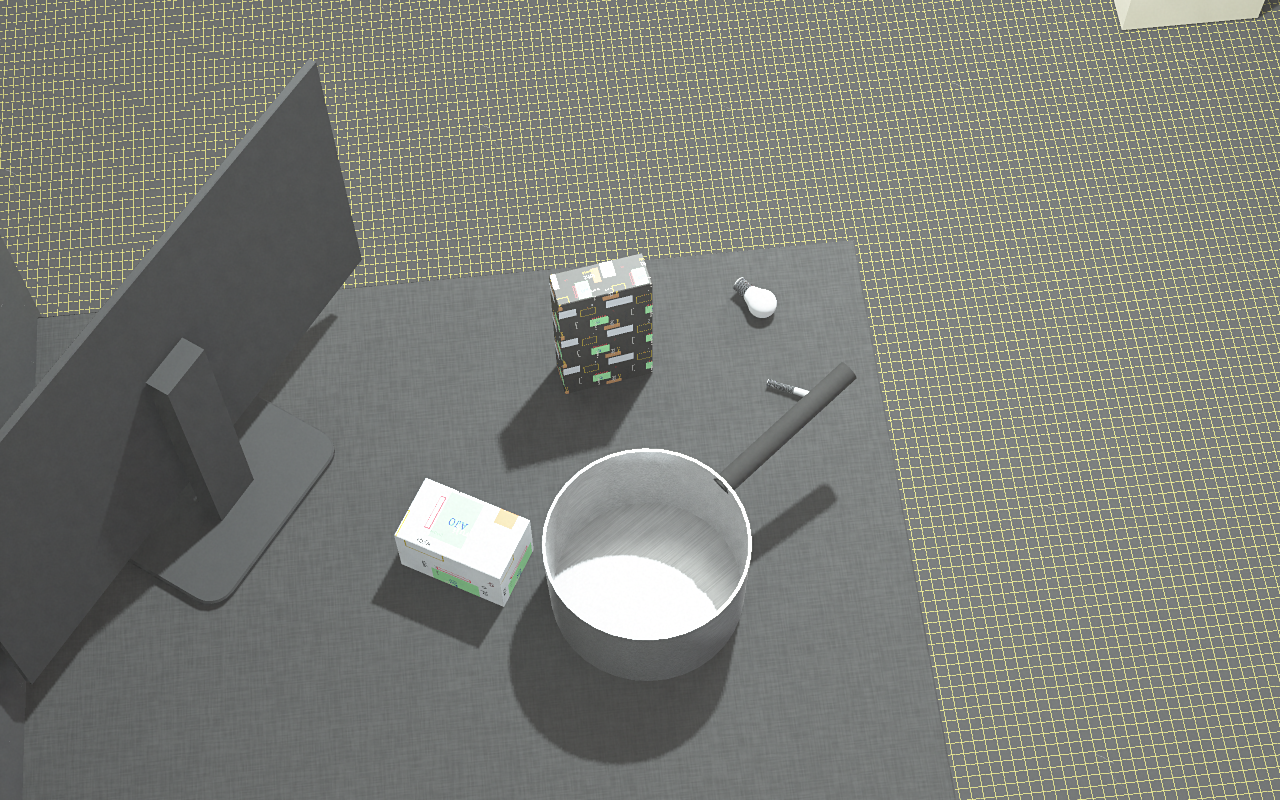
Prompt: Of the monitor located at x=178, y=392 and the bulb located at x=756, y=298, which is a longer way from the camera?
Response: The bulb

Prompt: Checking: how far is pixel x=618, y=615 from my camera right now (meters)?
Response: Roughly 2.11 meters

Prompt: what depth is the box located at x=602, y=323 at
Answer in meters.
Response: Roughly 2.13 meters

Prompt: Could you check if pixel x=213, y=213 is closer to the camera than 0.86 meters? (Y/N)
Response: N

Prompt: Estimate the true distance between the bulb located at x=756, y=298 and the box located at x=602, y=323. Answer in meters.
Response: Roughly 0.21 meters

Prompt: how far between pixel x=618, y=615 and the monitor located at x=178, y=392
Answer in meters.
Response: Roughly 0.49 meters

